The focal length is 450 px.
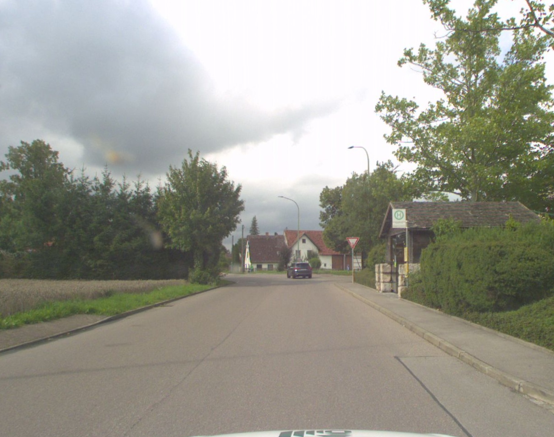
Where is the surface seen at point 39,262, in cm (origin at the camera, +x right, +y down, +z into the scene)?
(-1756, 336, 3439)

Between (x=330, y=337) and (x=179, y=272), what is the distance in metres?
28.4

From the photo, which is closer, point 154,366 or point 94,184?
point 154,366

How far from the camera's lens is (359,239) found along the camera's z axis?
2885cm

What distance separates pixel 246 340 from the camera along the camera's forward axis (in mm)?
8620

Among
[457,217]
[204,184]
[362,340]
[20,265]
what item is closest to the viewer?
[362,340]

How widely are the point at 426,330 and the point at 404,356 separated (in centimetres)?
196

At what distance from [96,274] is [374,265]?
22.6m

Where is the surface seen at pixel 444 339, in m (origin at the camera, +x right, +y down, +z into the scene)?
(3.02, 2.14, 7.61)

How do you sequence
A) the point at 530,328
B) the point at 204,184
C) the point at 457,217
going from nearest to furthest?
the point at 530,328, the point at 457,217, the point at 204,184

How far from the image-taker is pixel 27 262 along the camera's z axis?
34.3 m

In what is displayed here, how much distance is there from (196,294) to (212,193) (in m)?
9.58

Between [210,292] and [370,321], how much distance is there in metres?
15.4

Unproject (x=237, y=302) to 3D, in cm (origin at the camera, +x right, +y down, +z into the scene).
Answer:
(-160, 348, 1852)

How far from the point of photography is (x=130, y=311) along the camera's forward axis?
1477 cm

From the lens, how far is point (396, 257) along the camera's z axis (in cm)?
2042

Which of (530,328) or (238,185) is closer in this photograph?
(530,328)

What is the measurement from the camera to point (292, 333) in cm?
944

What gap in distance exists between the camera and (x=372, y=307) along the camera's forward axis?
14.4 meters

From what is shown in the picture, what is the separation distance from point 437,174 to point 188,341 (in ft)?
60.6

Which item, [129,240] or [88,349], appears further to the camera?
[129,240]

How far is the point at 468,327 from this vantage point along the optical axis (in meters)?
8.70

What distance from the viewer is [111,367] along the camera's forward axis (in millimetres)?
6767
